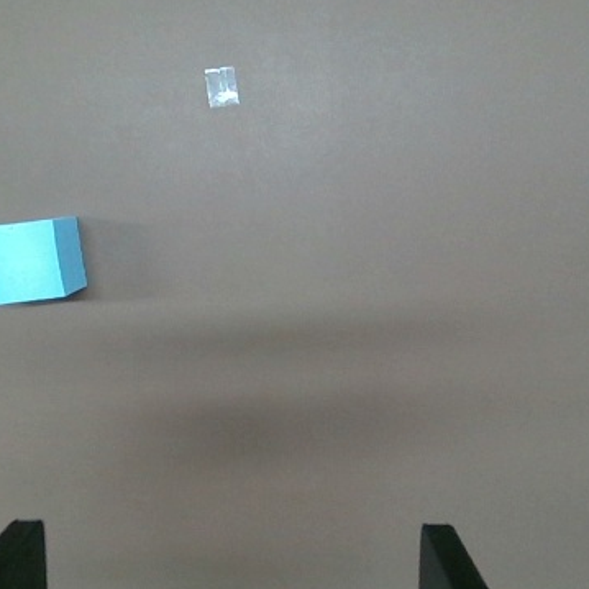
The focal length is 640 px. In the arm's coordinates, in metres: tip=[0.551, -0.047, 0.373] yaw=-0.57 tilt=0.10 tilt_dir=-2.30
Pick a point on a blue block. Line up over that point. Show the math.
Blue block: at (31, 260)
Spot straight below the gripper: (270, 287)
Gap right in the picture: about -0.176 m
Gap up in the picture: about 0.034 m
Picture right, in the arm's axes = (cos(yaw), sin(yaw)) = (cos(-0.57), sin(-0.57)) = (0.842, -0.540)
Picture up, in the arm's axes = (-sin(yaw), cos(yaw)) = (0.540, 0.842)
Move = gap right * picture right + gap up * picture up = -0.176 * (0.842, -0.540) + 0.034 * (0.540, 0.842) = (-0.130, 0.124) m
Target = tip + move = (0.551, -0.047) + (-0.130, 0.124) = (0.421, 0.077) m
Distance to move = sqrt((-0.130)^2 + 0.124^2) = 0.180 m
Lined up to begin with (within 0.02 m)? 0.180 >= 0.02, so no
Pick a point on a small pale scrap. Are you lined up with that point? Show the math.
Small pale scrap: at (222, 84)
Spot straight below the gripper: (270, 287)
Gap right in the picture: about -0.035 m
Gap up in the picture: about 0.165 m
Picture right, in the arm's axes = (cos(yaw), sin(yaw)) = (cos(-0.57), sin(-0.57)) = (0.842, -0.540)
Picture up, in the arm's axes = (-sin(yaw), cos(yaw)) = (0.540, 0.842)
Move = gap right * picture right + gap up * picture up = -0.035 * (0.842, -0.540) + 0.165 * (0.540, 0.842) = (0.060, 0.158) m
Target = tip + move = (0.551, -0.047) + (0.060, 0.158) = (0.611, 0.111) m
Distance to move = sqrt(0.060^2 + 0.158^2) = 0.169 m
Lined up (within 0.02 m)? 0.169 >= 0.02, so no
